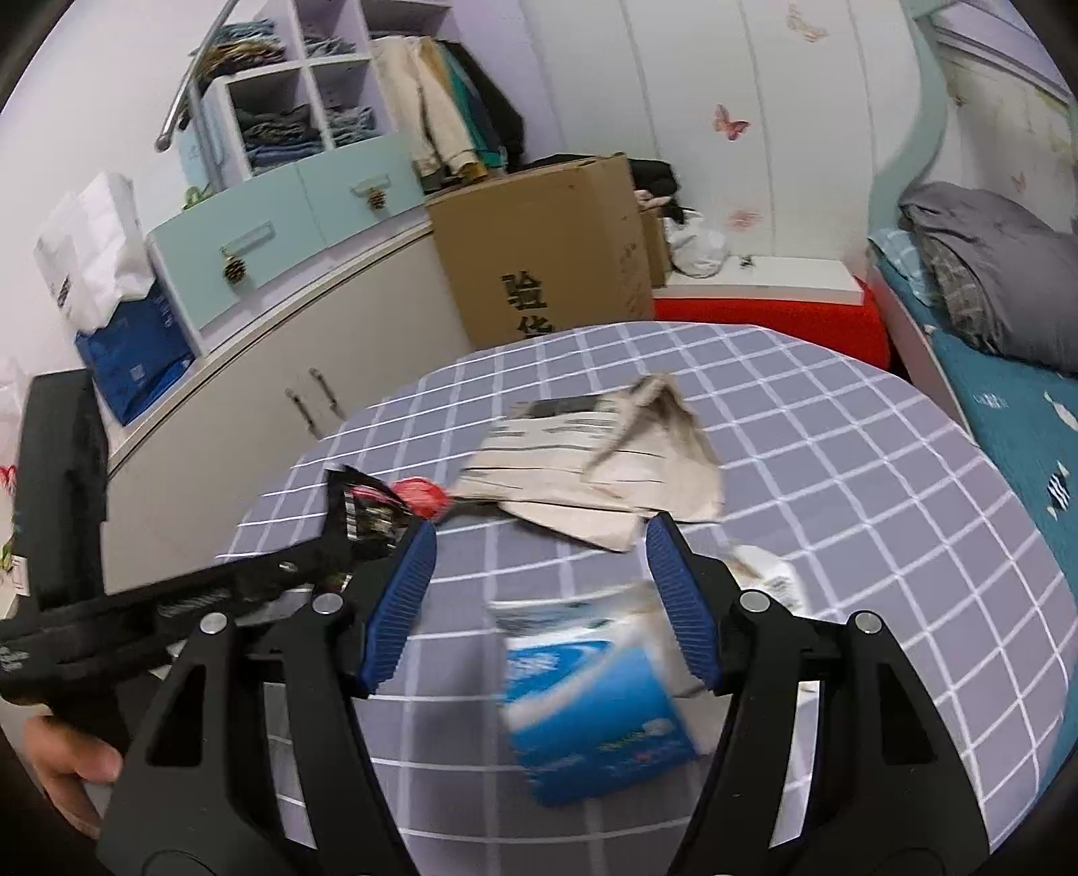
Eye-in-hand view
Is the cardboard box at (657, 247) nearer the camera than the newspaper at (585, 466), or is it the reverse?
The newspaper.

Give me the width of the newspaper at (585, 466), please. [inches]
5.0 in.

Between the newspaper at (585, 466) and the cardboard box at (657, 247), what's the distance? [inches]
44.8 in.

